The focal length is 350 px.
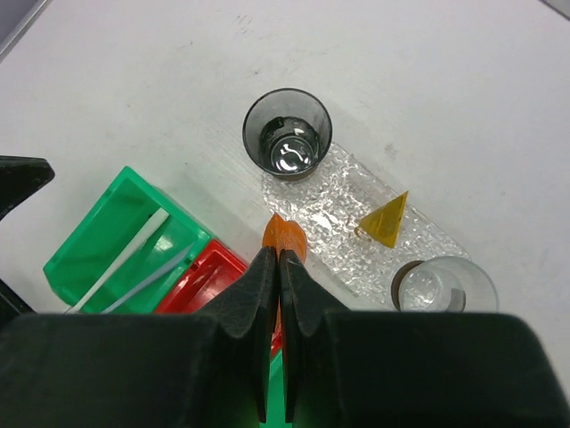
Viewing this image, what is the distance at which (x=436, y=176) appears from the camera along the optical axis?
0.42 meters

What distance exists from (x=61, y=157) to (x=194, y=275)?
26.3 cm

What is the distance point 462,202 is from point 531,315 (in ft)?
0.49

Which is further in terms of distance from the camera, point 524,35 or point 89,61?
point 89,61

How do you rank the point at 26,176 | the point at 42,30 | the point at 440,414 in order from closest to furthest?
1. the point at 440,414
2. the point at 26,176
3. the point at 42,30

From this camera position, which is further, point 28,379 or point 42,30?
point 42,30

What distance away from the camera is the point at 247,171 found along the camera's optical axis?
436 millimetres

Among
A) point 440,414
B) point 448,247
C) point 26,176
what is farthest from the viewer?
point 448,247

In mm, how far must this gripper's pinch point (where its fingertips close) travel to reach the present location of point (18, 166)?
129

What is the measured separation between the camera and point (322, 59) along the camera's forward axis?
43.9cm

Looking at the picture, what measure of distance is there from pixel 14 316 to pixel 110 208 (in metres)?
0.22

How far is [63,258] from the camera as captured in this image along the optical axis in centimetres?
36.5

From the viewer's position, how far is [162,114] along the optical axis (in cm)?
44.9

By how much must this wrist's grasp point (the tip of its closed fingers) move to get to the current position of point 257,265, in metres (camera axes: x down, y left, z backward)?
(-0.001, 0.006, 0.030)

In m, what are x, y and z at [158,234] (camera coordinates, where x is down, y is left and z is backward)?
(0.026, 0.155, -0.435)

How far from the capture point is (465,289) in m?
0.34

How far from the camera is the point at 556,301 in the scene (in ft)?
1.31

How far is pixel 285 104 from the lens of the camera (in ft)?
1.12

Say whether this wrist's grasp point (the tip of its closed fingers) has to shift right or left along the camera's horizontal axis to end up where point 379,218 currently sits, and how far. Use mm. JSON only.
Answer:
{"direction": "right", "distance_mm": 89}

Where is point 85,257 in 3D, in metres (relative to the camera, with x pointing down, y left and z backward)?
(0.051, 0.227, -0.401)

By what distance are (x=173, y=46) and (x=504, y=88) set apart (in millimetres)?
419

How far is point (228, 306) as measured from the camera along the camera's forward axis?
84 millimetres

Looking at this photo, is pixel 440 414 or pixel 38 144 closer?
pixel 440 414

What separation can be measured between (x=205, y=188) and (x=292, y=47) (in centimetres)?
21.0

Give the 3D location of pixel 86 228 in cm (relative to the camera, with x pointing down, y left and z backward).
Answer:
(1.7, 20.5, -36.4)

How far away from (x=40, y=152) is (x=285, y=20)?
0.36 metres

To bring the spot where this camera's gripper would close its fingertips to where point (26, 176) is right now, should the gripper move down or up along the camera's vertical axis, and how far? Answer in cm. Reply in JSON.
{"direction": "up", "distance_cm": 3.6}
